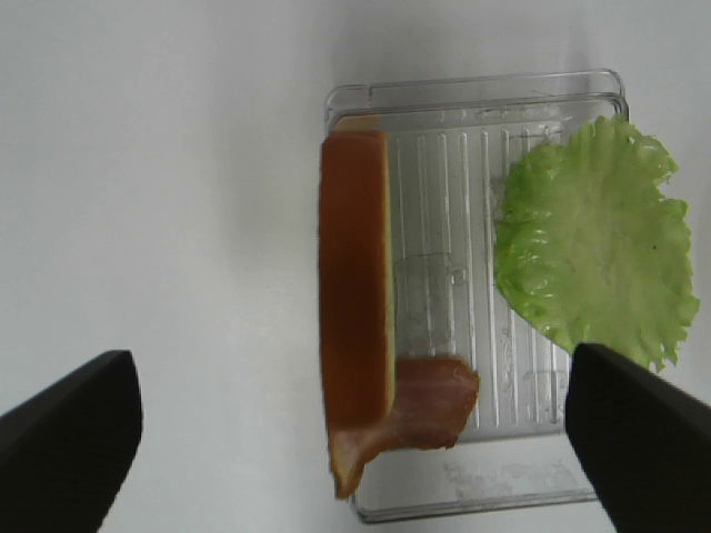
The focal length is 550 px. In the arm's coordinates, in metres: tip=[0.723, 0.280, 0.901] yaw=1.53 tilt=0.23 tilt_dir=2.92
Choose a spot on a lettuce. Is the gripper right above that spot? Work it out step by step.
Lettuce: pixel (593, 267)
Going straight down, the gripper lands at: (347, 347)
Error right in the picture ~ 0.123 m
Error up in the picture ~ 0.003 m
Picture right, in the arm's axes = (cos(yaw), sin(yaw)) = (cos(1.53), sin(1.53)) = (0.041, 0.999)
Picture up, in the arm's axes = (-sin(yaw), cos(yaw)) = (-0.999, 0.041)
Move = error right * picture right + error up * picture up = 0.123 * (0.041, 0.999) + 0.003 * (-0.999, 0.041) = (0.002, 0.123) m
New position = tip + move = (0.723, 0.280) + (0.002, 0.123) = (0.725, 0.403) m
Distance to move = sqrt(0.002**2 + 0.123**2) = 0.123 m
Lined up (within 0.02 m)? 0.123 >= 0.02, so no
